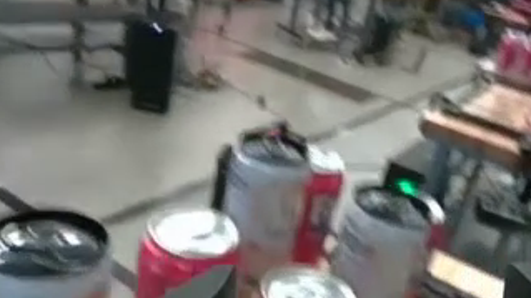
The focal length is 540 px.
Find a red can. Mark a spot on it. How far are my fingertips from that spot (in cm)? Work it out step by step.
Where the fingertips would meet: at (378, 290), depth: about 11.0 cm
Red can: at (188, 243), depth: about 32.0 cm
Forward = object depth - fingertip depth = 32.0 - 11.0 = 21.0 cm
Right of the fingertips: about -9.3 cm
Down from the fingertips: about 0.9 cm
Straight-line distance = sqrt(forward^2 + right^2 + down^2) = sqrt(21.0^2 + (-9.3)^2 + 0.9^2) = 23.0 cm
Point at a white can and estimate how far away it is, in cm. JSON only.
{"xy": [42, 272], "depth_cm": 22.1}
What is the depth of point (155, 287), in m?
0.32
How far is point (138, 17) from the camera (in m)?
3.33
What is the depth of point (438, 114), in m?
1.88
